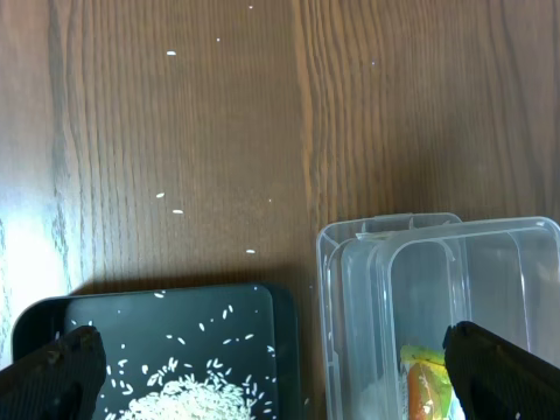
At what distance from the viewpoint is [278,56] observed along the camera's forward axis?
322 millimetres

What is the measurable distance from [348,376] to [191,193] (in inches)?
8.02

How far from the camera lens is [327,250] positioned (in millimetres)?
326

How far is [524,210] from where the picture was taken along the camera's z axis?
0.374m

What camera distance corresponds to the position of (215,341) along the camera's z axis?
11.93 inches

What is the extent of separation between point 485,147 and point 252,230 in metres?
0.239

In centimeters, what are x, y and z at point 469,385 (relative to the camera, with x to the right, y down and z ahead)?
(4.0, 3.7, 8.1)

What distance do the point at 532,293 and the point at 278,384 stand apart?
0.208 m

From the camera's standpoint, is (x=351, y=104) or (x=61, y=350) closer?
(x=61, y=350)

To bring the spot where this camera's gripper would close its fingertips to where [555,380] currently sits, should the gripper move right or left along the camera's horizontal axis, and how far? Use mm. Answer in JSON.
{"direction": "right", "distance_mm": 50}

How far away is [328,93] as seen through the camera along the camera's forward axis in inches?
13.12

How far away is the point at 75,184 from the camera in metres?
0.284

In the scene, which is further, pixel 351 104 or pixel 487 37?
pixel 487 37

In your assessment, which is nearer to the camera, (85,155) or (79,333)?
(79,333)

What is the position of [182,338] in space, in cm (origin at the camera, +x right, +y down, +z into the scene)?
(-7.7, 10.2, 29.7)

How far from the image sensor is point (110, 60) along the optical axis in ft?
0.955

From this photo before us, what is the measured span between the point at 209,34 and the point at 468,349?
0.303 meters

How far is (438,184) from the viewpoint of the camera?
13.92 inches

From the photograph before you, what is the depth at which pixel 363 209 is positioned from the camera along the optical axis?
1.106ft

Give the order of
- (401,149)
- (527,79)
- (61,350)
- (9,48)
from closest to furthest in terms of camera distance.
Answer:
1. (61,350)
2. (9,48)
3. (401,149)
4. (527,79)

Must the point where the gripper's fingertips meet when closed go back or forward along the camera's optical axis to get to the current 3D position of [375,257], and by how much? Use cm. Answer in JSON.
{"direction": "forward", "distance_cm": 19.8}

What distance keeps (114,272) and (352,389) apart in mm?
220

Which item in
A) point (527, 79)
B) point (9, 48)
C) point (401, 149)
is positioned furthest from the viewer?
point (527, 79)

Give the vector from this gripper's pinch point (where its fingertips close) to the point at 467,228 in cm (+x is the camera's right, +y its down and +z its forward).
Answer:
(12.4, -2.2, 15.2)

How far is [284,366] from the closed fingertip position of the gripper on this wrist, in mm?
240

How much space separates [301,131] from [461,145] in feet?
0.514

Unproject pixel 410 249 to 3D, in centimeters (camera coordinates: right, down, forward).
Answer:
(11.7, 3.5, 34.4)
